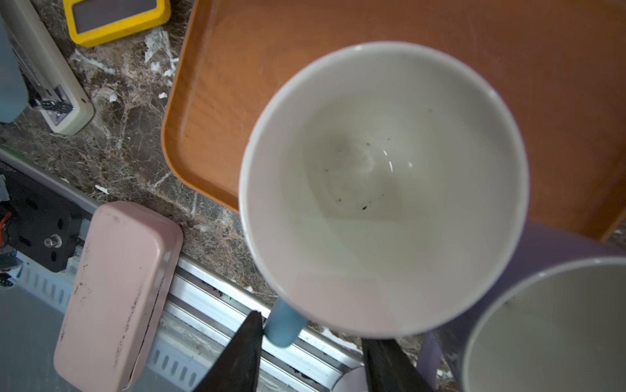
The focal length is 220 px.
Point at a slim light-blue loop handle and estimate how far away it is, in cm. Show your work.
Pixel: (282, 327)
Opposite edges: (269, 314), (298, 337)
Size in pixels = sqrt((298 - 269)**2 + (337 - 314)**2) = 37 px
True size ~ 1.5 cm
Depth = focal length * true size / size in pixels = 220 * 1.5 / 37 = 8.9 cm
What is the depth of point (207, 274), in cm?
20.5
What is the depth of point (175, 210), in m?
0.200
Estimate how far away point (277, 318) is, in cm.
8.8
